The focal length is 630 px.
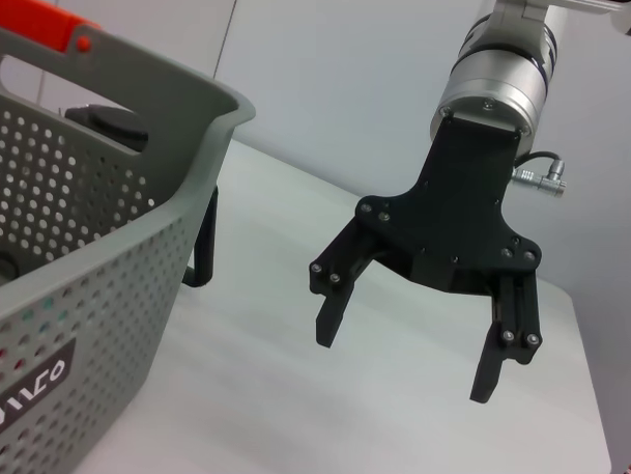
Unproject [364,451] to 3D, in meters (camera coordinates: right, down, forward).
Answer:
(0.032, 0.143, 0.420)

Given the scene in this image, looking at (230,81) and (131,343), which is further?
(230,81)

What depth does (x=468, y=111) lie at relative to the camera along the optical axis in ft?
1.167

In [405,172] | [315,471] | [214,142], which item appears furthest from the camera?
[405,172]

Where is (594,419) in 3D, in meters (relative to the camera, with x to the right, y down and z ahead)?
(0.250, 0.164, 0.574)

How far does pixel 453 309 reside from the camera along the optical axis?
0.665 m

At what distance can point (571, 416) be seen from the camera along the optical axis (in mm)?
561

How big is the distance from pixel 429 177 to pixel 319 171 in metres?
0.576

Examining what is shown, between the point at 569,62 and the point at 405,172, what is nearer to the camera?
the point at 569,62

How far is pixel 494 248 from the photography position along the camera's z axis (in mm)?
323

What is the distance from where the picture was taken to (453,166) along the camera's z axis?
0.341 metres

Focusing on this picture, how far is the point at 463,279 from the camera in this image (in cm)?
32.9

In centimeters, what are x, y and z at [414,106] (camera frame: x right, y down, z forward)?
(13.3, -17.5, 84.8)

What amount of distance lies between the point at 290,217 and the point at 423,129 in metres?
0.246

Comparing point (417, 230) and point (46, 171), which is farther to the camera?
point (46, 171)

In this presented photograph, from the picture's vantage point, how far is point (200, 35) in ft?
2.933

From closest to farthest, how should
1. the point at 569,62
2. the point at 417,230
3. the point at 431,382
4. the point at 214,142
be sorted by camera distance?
the point at 214,142 → the point at 417,230 → the point at 431,382 → the point at 569,62

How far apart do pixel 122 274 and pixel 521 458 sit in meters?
0.352

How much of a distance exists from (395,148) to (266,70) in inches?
8.35

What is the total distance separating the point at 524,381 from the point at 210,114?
15.54 inches

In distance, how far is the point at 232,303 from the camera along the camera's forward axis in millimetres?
521

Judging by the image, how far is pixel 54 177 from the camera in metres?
0.410

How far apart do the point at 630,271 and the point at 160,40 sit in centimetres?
71.1
